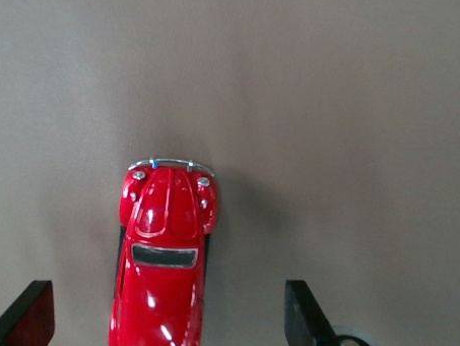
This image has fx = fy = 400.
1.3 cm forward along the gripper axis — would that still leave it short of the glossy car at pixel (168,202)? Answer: Yes
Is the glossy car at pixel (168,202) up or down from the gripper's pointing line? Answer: Up
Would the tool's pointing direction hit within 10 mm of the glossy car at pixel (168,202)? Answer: No
